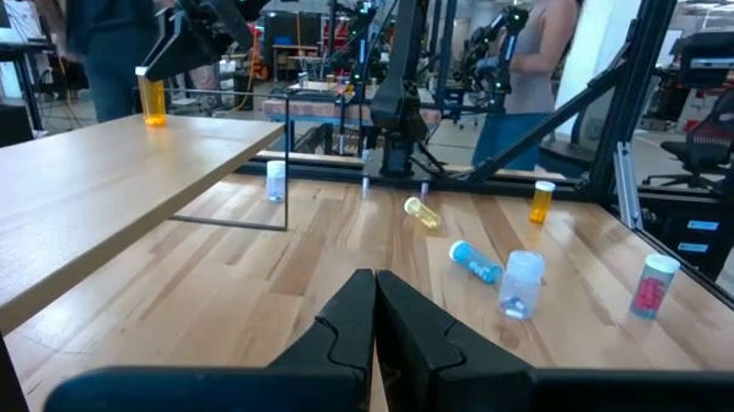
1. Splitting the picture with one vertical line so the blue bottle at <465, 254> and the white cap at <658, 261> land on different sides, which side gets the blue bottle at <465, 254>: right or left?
Left
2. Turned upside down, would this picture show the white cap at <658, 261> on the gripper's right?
No
